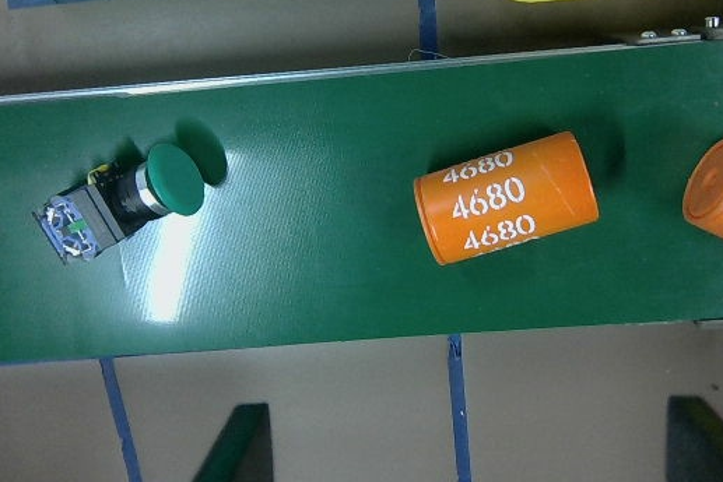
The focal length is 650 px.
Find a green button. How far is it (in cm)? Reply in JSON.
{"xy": [172, 173], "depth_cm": 32.5}
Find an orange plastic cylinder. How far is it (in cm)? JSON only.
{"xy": [518, 194], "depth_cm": 30.1}
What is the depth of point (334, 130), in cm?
33.3
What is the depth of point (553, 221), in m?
0.304
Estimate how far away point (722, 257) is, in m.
0.347
